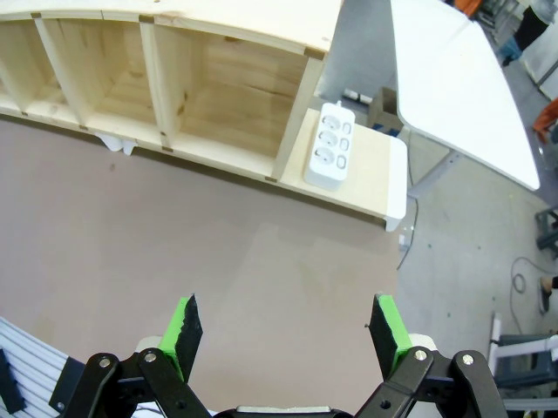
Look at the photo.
nearer item, the spot at pixel (361, 38) vs the white power strip at pixel (330, 146) = white power strip at pixel (330, 146)
straight-line distance the white power strip at pixel (330, 146) to the spot at pixel (276, 166) (inches) = 4.5
estimated depth of the spot at pixel (453, 319) (inches) = 59.7
